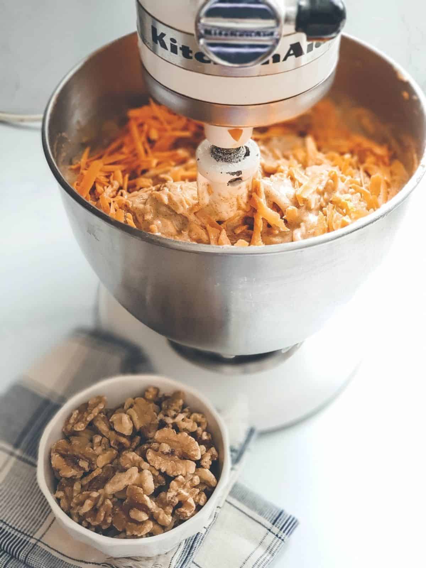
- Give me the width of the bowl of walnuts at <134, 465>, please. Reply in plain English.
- Somewhere near 13.4 centimetres.
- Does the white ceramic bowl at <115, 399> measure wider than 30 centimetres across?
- No
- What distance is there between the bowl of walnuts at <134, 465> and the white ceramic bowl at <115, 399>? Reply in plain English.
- About 6.8 centimetres.
